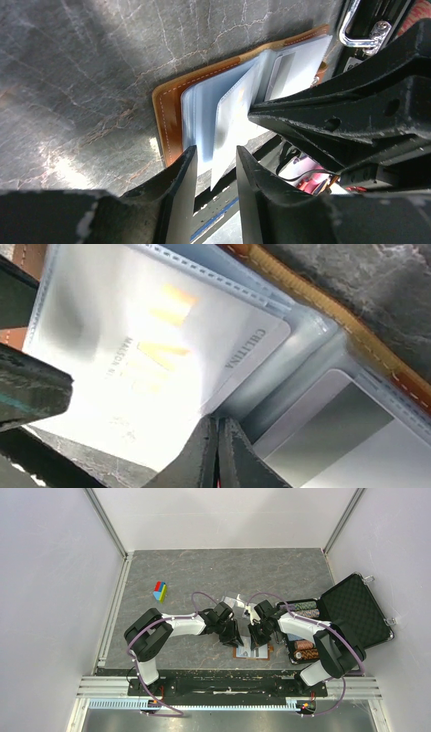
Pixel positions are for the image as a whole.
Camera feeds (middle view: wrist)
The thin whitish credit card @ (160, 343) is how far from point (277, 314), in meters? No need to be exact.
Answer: I get 0.03 meters.
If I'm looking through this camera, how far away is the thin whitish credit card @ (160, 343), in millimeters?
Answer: Approximately 124 millimeters.
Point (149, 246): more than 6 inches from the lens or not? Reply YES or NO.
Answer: NO.
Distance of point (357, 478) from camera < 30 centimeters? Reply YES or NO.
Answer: YES.
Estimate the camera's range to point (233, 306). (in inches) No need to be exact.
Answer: 4 inches from the camera.
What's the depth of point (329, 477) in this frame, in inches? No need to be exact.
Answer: That's 5 inches.
